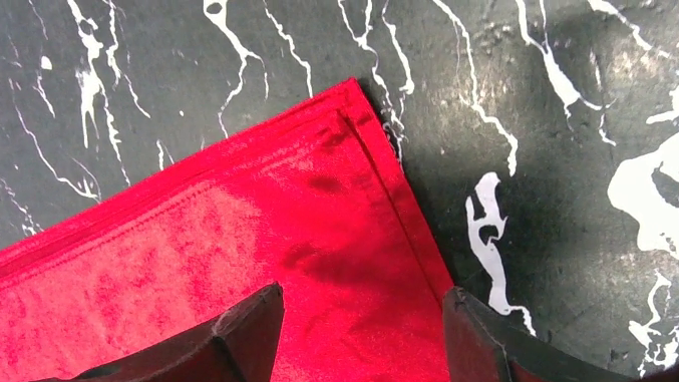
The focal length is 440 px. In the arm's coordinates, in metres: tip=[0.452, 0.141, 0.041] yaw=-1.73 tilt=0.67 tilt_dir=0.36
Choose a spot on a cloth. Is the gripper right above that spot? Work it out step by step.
Cloth: at (285, 208)
Where the gripper would land: (383, 273)
Offset right in the image ≈ -0.041 m
Offset up in the image ≈ 0.023 m
Image right, in the arm's axes = (cos(yaw), sin(yaw)) = (cos(-1.73), sin(-1.73)) = (-0.159, -0.987)
Image up, in the arm's axes = (-sin(yaw), cos(yaw)) = (0.987, -0.159)
Move = offset right · image right + offset up · image up = -0.041 · (-0.159, -0.987) + 0.023 · (0.987, -0.159) = (0.029, 0.037) m
Target = tip + move = (0.452, 0.141) + (0.029, 0.037) = (0.481, 0.178) m
Distance to move = √(0.029² + 0.037²) = 0.047 m
Lined up (within 0.02 m)? 0.047 ≥ 0.02, so no
